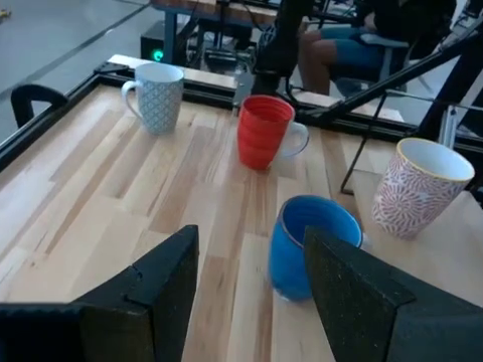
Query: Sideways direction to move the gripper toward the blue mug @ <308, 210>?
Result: right
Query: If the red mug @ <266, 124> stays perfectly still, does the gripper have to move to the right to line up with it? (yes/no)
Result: yes
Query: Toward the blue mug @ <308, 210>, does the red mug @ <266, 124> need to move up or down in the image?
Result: down
